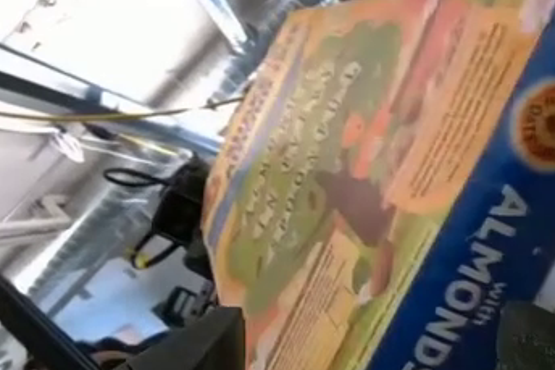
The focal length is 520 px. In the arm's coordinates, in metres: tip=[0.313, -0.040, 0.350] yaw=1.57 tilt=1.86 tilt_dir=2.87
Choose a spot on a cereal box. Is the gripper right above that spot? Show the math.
Cereal box: pixel (373, 288)
Going straight down, the gripper lands: below the picture
Offset right in the picture ≈ 0.003 m
Offset up in the picture ≈ 0.027 m
Picture right, in the arm's axes = (cos(yaw), sin(yaw)) = (cos(1.57), sin(1.57)) = (0.001, 1.000)
Picture up, in the arm's axes = (-sin(yaw), cos(yaw)) = (-1.000, 0.001)
Move = offset right × picture right + offset up × picture up = 0.003 × (0.001, 1.000) + 0.027 × (-1.000, 0.001) = (-0.027, 0.003) m
Goal = tip + move = (0.313, -0.040) + (-0.027, 0.003) = (0.286, -0.037) m
Length of the move = √((-0.027)² + 0.003²) = 0.027 m
Lined up (within 0.02 m)? 0.027 ≥ 0.02, so no
